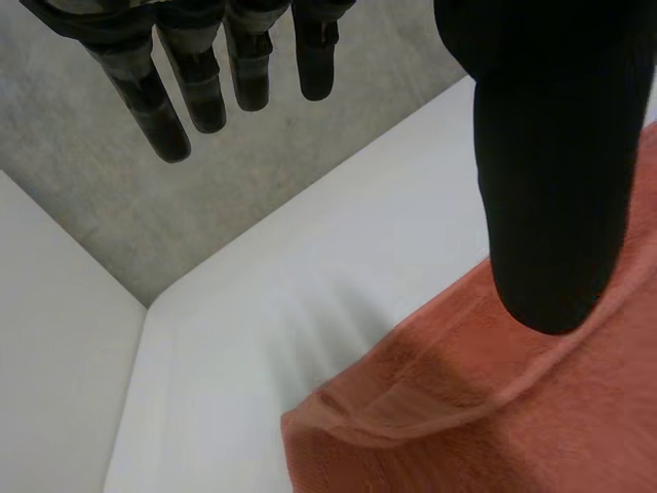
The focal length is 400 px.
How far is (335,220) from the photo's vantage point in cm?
50.9

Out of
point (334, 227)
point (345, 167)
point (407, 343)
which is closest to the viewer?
point (407, 343)

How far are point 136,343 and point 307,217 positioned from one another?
0.945 ft

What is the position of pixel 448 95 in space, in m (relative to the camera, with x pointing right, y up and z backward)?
(0.193, 0.252, -0.653)

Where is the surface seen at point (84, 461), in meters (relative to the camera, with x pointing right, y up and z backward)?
(-0.209, -0.181, -0.341)

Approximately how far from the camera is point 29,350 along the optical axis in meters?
0.371

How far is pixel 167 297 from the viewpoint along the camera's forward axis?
2.027 ft

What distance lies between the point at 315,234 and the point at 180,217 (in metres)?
0.249

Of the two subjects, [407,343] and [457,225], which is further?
[457,225]

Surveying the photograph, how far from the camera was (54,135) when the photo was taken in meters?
0.543

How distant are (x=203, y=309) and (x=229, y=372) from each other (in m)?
0.161

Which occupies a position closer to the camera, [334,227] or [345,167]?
[334,227]

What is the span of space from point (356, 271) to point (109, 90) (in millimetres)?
429

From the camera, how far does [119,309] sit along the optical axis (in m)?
0.563

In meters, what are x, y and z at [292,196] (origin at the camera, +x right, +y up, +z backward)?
(-0.062, 0.088, -0.664)

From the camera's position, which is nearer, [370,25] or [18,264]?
[18,264]

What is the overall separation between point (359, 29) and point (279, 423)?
566 mm

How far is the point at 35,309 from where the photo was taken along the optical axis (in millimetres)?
414

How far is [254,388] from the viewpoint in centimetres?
32.7

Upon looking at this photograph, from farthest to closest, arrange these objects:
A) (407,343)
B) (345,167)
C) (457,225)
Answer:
(345,167) → (457,225) → (407,343)

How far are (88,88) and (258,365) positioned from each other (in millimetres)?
449

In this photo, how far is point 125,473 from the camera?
0.334m

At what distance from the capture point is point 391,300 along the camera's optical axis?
32.8 cm
